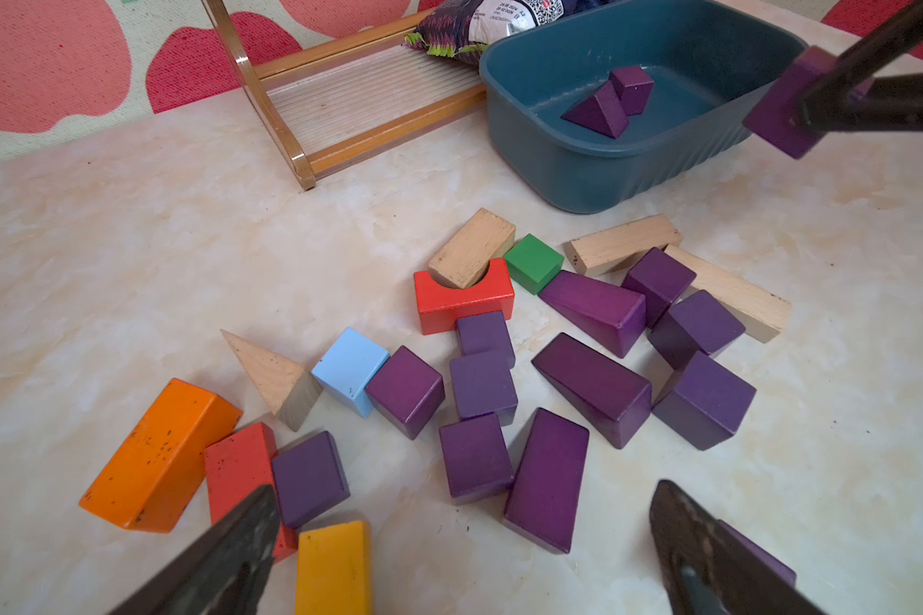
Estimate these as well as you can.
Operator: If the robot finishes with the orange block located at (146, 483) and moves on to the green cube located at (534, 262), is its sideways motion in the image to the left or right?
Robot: right
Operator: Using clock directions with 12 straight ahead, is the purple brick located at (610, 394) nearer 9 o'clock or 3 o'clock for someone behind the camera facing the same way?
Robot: 3 o'clock
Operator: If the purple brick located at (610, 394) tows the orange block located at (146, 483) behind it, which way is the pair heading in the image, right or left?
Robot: right
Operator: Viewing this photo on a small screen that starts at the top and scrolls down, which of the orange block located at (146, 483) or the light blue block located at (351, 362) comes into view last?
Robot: the orange block
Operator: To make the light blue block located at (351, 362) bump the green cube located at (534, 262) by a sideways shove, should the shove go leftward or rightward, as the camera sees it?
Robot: rightward
